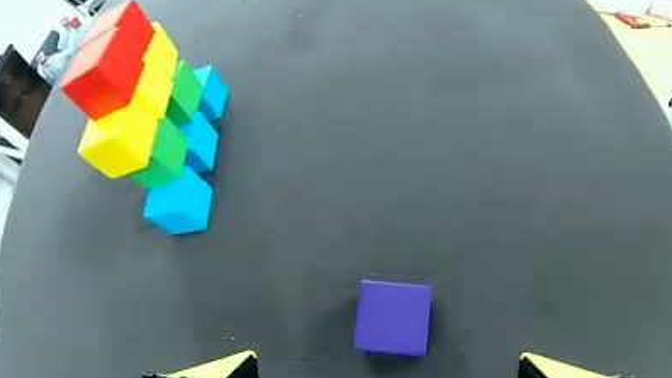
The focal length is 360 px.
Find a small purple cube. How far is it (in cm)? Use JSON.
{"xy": [394, 309], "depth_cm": 14.6}
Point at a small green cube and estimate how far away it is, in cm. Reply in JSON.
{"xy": [163, 168], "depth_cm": 16.7}
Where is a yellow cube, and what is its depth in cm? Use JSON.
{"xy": [116, 144], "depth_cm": 13.1}
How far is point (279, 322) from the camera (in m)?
0.18
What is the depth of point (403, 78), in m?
0.23
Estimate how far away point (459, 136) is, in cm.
20.9
